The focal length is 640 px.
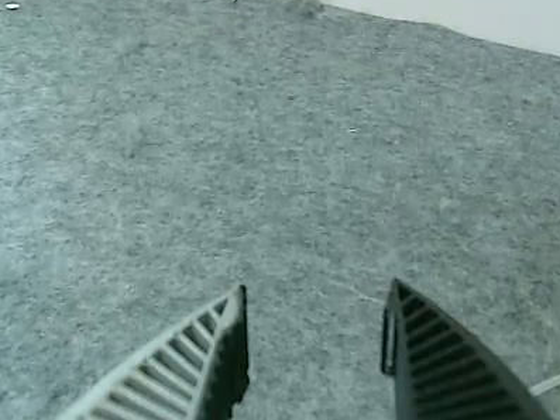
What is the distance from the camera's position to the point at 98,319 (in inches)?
9.87

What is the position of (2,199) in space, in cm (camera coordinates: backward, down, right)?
(-29.2, -0.5, -12.4)

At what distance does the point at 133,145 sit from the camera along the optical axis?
1.035 ft

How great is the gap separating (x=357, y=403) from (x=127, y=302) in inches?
3.85

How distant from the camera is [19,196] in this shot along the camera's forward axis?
0.293 meters

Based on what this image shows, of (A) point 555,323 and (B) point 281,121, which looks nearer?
(A) point 555,323

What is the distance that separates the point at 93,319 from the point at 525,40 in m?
0.365

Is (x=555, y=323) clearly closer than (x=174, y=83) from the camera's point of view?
Yes

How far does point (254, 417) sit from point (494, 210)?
0.469ft

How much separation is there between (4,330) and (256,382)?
98 mm

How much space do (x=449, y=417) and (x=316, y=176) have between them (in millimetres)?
214

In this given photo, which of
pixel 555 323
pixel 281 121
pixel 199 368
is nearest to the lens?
pixel 199 368

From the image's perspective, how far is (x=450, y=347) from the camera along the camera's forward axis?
0.350 feet

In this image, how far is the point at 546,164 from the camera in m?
0.306

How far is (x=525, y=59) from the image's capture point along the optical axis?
363 mm

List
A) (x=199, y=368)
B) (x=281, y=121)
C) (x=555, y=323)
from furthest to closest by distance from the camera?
(x=281, y=121), (x=555, y=323), (x=199, y=368)

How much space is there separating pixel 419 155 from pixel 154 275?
0.140 m

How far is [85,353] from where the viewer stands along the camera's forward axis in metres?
0.241

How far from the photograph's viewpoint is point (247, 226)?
281 millimetres

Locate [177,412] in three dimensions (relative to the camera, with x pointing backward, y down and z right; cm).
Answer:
(-9.4, 2.9, -1.5)

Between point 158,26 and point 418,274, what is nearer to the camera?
point 418,274

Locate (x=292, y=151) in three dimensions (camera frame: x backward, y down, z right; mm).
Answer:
(-312, -29, 6)

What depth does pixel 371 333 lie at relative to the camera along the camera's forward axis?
245 mm
